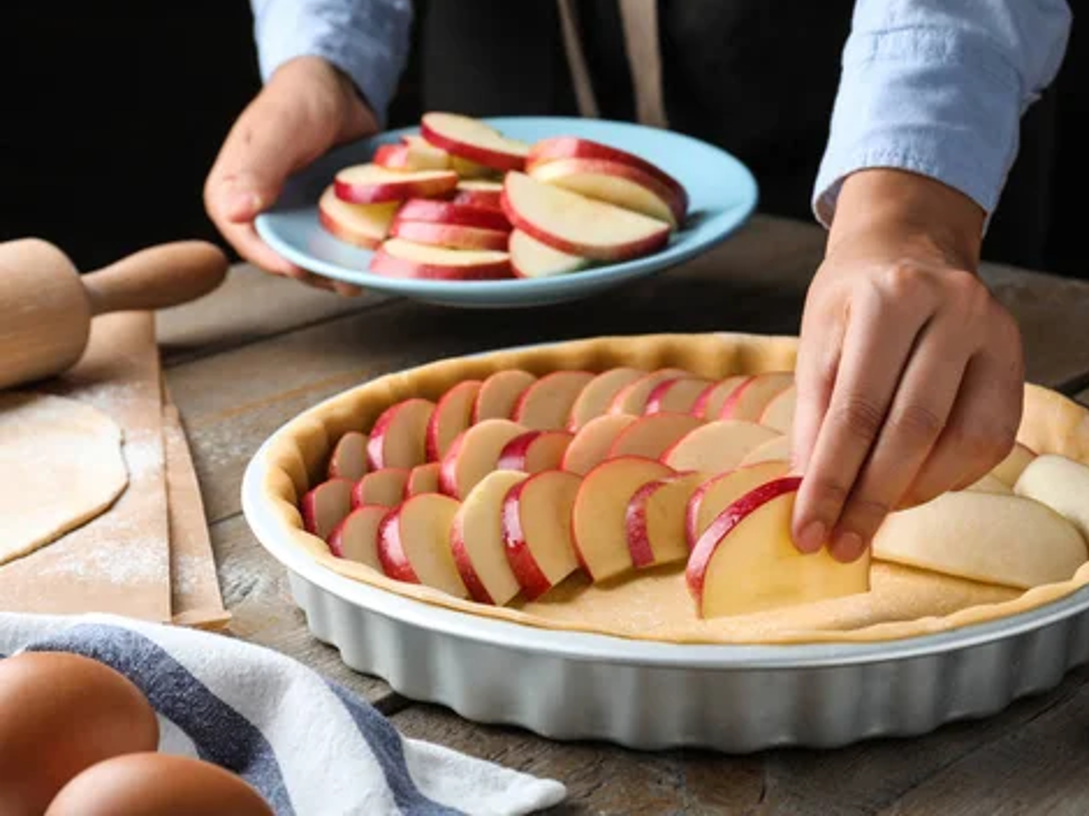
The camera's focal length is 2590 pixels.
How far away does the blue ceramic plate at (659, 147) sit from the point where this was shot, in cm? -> Around 122.8cm.
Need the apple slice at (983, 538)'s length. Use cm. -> Around 6.6cm.
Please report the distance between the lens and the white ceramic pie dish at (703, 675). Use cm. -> Around 74.2cm.
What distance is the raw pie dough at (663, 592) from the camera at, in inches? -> Around 32.8in.
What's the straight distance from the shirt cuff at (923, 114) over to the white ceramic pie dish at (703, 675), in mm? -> Around 234mm.
